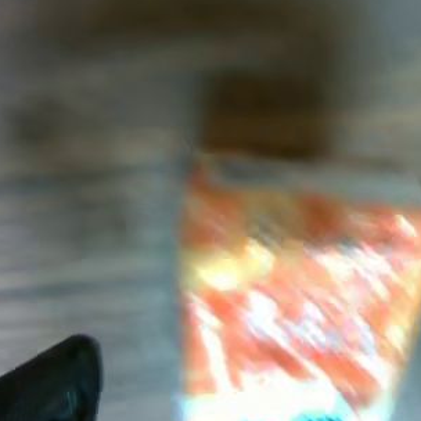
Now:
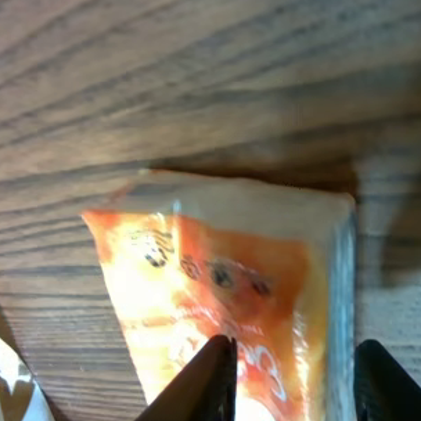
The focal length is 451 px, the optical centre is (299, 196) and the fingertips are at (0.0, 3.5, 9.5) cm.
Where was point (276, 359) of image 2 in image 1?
[374, 327]
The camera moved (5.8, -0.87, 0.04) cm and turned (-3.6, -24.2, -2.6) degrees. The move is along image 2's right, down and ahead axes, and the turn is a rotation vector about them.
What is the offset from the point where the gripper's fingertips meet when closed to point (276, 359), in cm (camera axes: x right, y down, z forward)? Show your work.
In image 1: (374, 327)
Lens distortion: small
Corrected for the turn = (374, 327) rotated by (3.6, 24.2, 2.6) degrees = (588, 325)
Disparity in x = 588 − 276 = 312 px
Pixels from centre = 588 − 299 = 289 px
Depth = (focal length × move right − pixels from centre × move ahead) / disparity = (451 × 5.8 − 289 × 0.04) / 312 = (2615.8 − 11.56) / 312 = 2604.24 / 312 = 8.3 cm
Right of the camera = (x − centre x) × depth / focal length = (276 − 299) × 8.3 / 451 = -0.4 cm
Down from the camera = (y − centre y) × depth / focal length = (359 − 196) × 8.3 / 451 = 3.0 cm
From the fingertips = (right, down, depth) − fingertips = (-0.4, 3.0, 8.3) − (0.0, 3.5, 9.5) = (-0.4, -0.5, -1.2) cm
Between the fingers? yes
